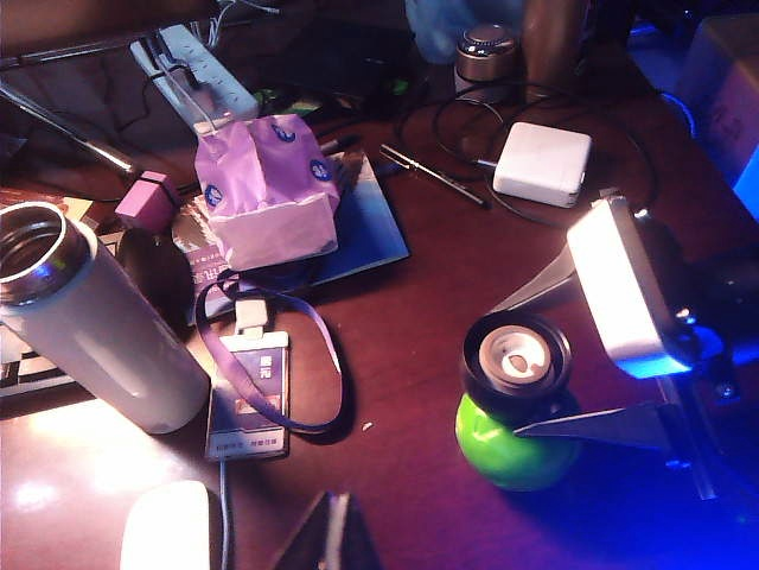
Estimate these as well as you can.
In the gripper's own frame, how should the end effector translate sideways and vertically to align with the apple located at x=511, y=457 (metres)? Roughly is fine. 0.08 metres right; 0.17 metres down
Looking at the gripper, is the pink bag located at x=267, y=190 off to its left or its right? left
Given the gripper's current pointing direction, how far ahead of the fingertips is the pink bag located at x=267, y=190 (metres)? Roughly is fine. 0.35 metres
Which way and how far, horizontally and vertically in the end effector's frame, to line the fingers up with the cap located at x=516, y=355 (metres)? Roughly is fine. 0.08 metres right; 0.11 metres down
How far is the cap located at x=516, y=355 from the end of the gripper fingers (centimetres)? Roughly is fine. 24 centimetres
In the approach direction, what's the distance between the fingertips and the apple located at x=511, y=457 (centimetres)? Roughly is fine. 17 centimetres
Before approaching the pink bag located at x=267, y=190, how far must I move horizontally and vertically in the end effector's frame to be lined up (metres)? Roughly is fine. 0.09 metres left; 0.06 metres down
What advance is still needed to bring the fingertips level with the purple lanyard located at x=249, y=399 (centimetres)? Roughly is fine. 26 centimetres
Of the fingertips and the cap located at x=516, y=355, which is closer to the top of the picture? the cap located at x=516, y=355
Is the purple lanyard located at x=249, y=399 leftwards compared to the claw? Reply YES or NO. YES
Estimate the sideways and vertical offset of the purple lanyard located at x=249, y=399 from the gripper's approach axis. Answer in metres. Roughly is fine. 0.10 metres left; 0.20 metres down
